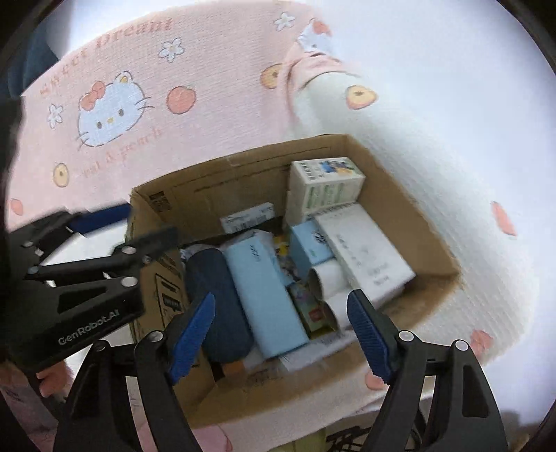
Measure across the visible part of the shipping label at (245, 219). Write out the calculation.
True size ≈ 7.4 cm
Endpoints: (222, 227), (274, 210)
Size in pixels = √((274 - 222)² + (227 - 210)²) = 55 px
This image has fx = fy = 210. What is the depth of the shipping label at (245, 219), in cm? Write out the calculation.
Distance = focal length · true size / size in pixels = 210 · 7.4 / 55 = 28.3 cm
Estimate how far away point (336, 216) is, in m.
0.221
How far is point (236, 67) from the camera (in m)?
0.312
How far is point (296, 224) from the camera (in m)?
0.258
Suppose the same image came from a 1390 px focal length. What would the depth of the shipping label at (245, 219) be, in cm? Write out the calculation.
Distance = focal length · true size / size in pixels = 1390 · 7.4 / 55 = 187.0 cm
